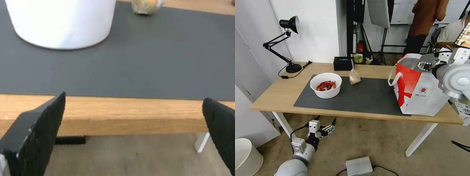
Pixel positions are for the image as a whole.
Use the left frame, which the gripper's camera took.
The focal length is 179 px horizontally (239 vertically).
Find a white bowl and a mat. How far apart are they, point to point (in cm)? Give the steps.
White bowl: pixel (61, 8), depth ≈ 25.9 cm
Mat: pixel (149, 56), depth ≈ 33.6 cm
Gap in the image plane ≈ 14.6 cm
Depth gap = 33.6 - 25.9 = 7.7 cm
Straight-line distance = √(gap in the image plane² + depth gap²) = √(14.6² + 7.7²) = 16.5 cm
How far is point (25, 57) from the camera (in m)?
0.279
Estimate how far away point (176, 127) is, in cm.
24.6
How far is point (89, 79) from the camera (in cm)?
26.4
